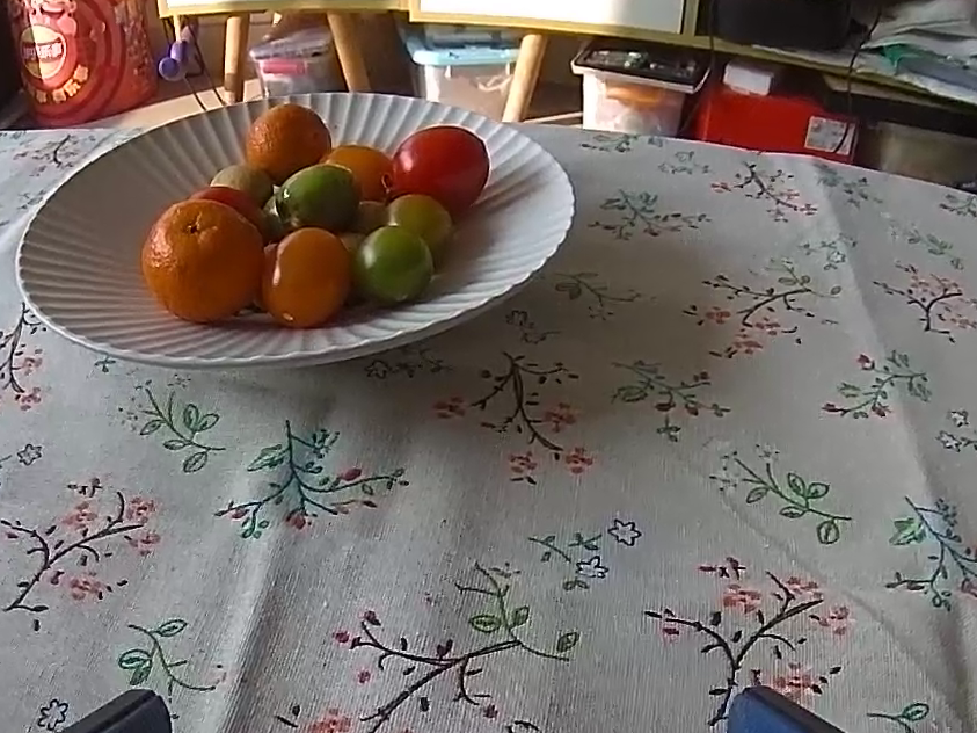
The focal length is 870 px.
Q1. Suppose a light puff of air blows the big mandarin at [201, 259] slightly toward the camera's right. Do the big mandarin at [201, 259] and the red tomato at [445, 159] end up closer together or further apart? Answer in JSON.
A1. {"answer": "closer together"}

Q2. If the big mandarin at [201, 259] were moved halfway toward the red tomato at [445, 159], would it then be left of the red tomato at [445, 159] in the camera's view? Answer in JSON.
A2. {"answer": "yes"}

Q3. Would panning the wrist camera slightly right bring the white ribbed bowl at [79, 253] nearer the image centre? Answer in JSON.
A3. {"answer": "no"}

